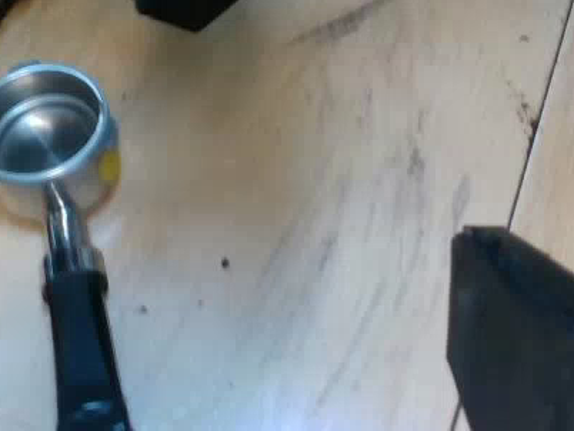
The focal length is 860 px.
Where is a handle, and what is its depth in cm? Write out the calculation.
Pixel: (92, 406)
Opposite edges: (55, 355), (113, 349)
Size in the image = sqrt((113 - 55)**2 + (355 - 349)**2) = 58 px
Real size ~ 2.1 cm
Distance from the camera = focal length * real size / size in the image = 860 * 2.1 / 58 = 31.1 cm
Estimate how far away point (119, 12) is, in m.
0.432
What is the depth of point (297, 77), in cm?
40.4
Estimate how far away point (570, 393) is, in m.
0.089
